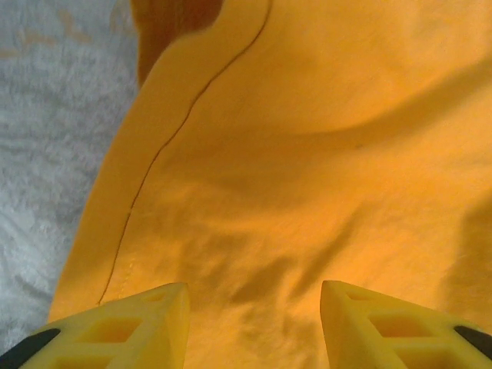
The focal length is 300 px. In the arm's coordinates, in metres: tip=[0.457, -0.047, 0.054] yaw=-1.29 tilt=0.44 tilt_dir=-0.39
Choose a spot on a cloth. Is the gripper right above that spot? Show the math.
Cloth: at (301, 144)
Going straight down, the gripper lands at: (231, 263)
Gap right in the picture ≈ 0.030 m
Gap up in the picture ≈ 0.049 m
Picture right, in the arm's axes = (cos(yaw), sin(yaw)) = (cos(-1.29), sin(-1.29)) = (0.277, -0.961)
Picture up, in the arm's axes = (-sin(yaw), cos(yaw)) = (0.961, 0.277)
Move = gap right · picture right + gap up · picture up = 0.030 · (0.277, -0.961) + 0.049 · (0.961, 0.277) = (0.055, -0.015) m
New position = tip + move = (0.457, -0.047) + (0.055, -0.015) = (0.512, -0.062) m
Distance to move = √(0.055² + (-0.015)²) = 0.057 m
Lined up (within 0.02 m)? 0.057 ≥ 0.02, so no
